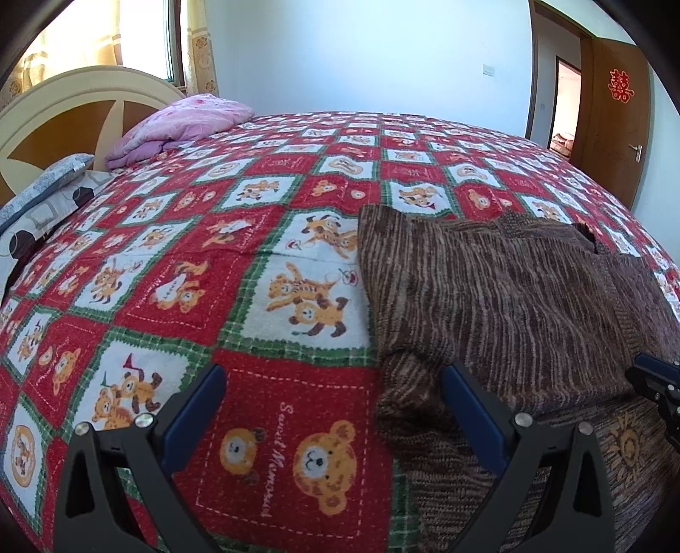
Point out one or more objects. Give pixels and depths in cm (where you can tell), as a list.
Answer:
- grey patterned pillow (43, 191)
- brown striped knit sweater (510, 297): 13.5 cm
- folded pink quilt (186, 123): 64.2 cm
- brown door (612, 119)
- cream headboard (63, 106)
- red teddy-bear bedspread (212, 255): 18.7 cm

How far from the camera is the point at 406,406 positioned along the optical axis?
3.69 inches

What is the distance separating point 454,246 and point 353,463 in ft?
0.503

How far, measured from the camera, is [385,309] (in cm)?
12.9

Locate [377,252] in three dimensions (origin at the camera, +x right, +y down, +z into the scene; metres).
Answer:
(0.029, -0.024, 0.165)

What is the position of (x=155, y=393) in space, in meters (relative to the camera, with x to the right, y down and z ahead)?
(-0.090, 0.052, 0.102)

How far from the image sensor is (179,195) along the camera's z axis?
1.007 feet

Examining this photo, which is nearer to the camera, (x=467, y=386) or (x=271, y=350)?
(x=467, y=386)

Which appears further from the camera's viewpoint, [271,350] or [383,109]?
[383,109]

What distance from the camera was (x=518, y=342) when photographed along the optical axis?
112mm

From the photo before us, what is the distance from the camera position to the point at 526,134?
1435 mm

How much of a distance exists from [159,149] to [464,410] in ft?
3.338

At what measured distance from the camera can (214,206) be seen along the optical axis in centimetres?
26.3

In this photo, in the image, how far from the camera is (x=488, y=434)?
0.200 feet

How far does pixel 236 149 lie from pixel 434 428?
23.46 inches

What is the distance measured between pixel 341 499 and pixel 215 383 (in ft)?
0.228

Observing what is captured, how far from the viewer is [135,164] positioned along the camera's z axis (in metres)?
0.603

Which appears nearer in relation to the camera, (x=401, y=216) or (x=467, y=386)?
(x=467, y=386)
